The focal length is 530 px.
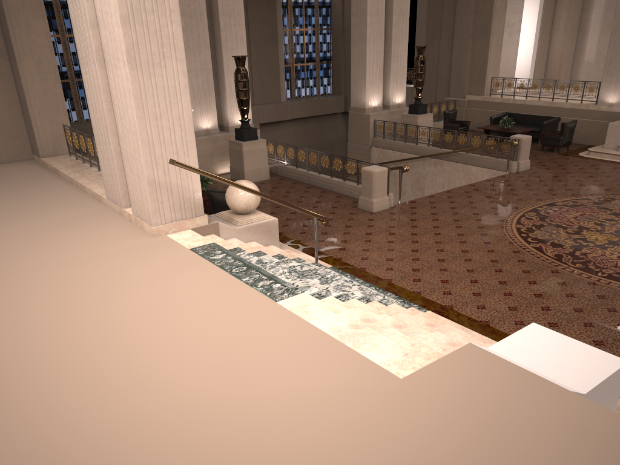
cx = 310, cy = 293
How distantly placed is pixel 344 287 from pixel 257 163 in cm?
756

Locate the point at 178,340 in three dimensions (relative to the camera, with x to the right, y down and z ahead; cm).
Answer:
(-106, 38, 431)

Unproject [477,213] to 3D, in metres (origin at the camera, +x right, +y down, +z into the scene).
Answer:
(3.20, -1.53, 10.19)

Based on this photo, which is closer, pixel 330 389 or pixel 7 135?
pixel 330 389

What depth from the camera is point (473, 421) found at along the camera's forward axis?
3318 millimetres

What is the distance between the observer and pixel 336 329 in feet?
14.4

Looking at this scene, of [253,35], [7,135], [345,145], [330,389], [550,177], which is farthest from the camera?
[345,145]

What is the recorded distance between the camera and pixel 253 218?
7514 millimetres

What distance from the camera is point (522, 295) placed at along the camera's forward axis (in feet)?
23.0

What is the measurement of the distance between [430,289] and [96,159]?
6.24m

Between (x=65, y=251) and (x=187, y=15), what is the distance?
837cm

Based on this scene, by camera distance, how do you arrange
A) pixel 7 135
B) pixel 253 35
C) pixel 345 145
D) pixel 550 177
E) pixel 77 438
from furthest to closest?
pixel 345 145
pixel 253 35
pixel 550 177
pixel 7 135
pixel 77 438

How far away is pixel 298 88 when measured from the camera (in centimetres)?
2316

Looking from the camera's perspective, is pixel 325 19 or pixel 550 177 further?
pixel 325 19

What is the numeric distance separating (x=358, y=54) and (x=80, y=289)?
13.3m

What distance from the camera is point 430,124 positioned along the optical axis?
15955mm

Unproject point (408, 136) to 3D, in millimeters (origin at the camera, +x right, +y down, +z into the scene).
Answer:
(2851, -4527, 15361)

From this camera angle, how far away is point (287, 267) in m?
6.27

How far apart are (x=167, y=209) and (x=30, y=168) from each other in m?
5.58

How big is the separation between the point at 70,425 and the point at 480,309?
4.98 meters

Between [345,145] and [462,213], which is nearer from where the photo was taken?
[462,213]

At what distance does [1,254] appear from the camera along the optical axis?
6.20 meters

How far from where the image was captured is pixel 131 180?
6.70m
